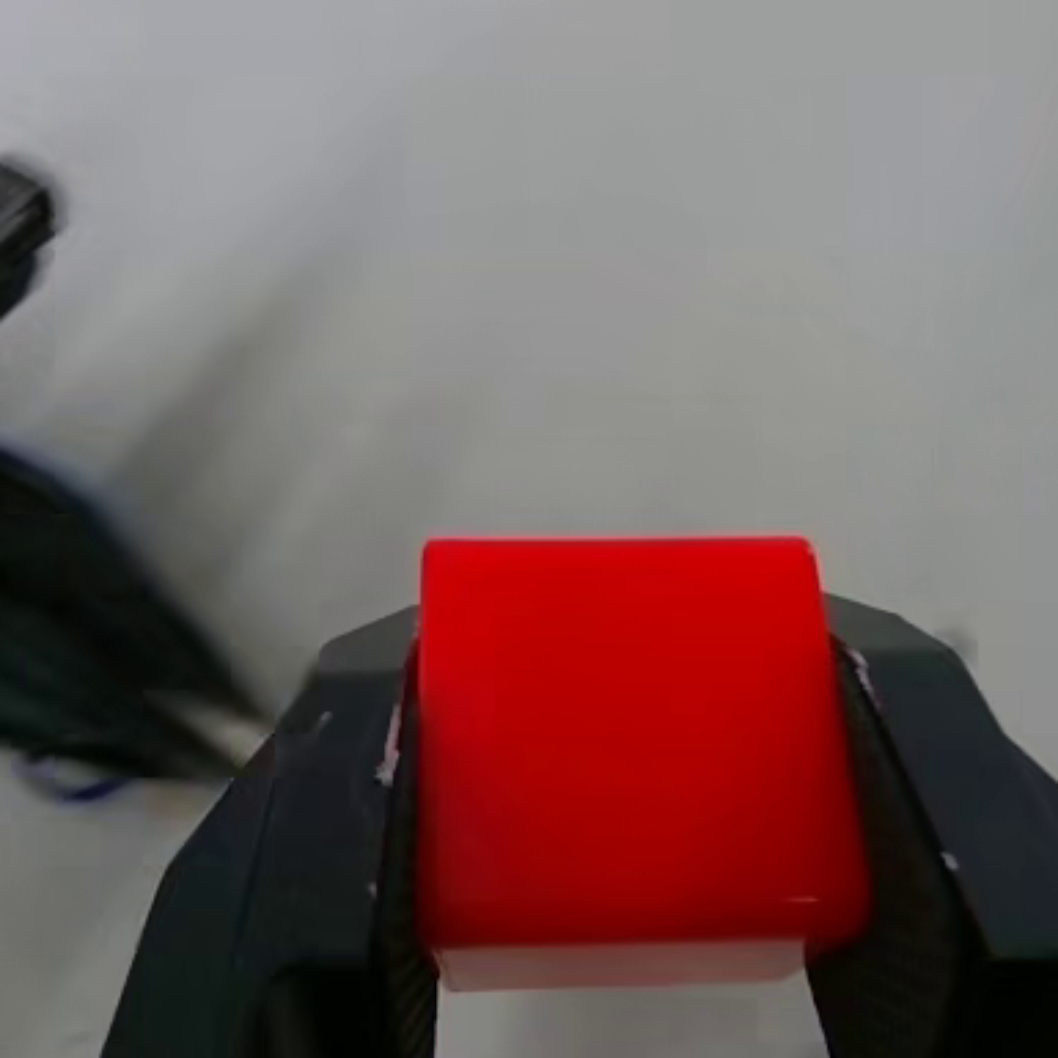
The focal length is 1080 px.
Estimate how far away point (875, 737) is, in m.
0.071
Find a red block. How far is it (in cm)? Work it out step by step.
Pixel: (625, 735)
Opposite edges: (640, 540), (644, 955)
Apparent size = sqrt((644 - 640)**2 + (955 - 540)**2) = 415 px
Actual size ~ 3.1 cm
Distance from the camera = focal length * actual size / apparent size = 1080 * 3.1 / 415 = 8.1 cm
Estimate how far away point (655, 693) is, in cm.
7.8
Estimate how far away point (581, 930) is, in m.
0.071
